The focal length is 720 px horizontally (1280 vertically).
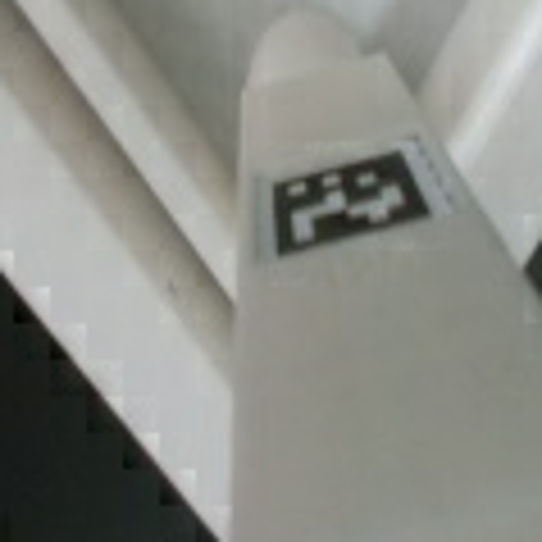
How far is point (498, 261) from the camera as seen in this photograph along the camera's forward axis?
0.078m

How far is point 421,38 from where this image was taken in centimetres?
18.0

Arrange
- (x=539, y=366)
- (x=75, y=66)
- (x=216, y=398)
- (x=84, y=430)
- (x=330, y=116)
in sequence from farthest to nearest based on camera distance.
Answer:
(x=84, y=430) > (x=216, y=398) > (x=75, y=66) > (x=330, y=116) > (x=539, y=366)

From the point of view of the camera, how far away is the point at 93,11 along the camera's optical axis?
157 mm

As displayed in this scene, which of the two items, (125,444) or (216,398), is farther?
(125,444)

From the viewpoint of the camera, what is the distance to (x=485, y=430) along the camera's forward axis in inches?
2.32

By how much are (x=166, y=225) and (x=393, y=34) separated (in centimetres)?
6.3

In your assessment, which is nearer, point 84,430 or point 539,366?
point 539,366

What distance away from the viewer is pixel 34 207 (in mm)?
158

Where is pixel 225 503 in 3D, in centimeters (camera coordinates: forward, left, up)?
(17.8, 1.1, -3.2)

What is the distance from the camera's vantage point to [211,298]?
0.170 metres

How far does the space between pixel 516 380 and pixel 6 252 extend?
12.7cm

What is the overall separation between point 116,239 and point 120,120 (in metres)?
0.018

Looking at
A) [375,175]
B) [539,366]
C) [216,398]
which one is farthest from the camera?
[216,398]

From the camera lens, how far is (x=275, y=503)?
57mm

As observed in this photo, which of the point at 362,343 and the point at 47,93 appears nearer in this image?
the point at 362,343

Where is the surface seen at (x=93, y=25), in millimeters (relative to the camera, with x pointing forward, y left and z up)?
(153, 38, 30)

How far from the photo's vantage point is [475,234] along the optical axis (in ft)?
0.275

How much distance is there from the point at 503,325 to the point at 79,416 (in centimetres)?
15.3

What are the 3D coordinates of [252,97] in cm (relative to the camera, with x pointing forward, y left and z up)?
(14.4, 0.4, 2.0)

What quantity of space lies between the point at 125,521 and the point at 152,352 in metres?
0.054

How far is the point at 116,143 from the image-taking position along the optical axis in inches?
6.28

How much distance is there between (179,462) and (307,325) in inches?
4.11
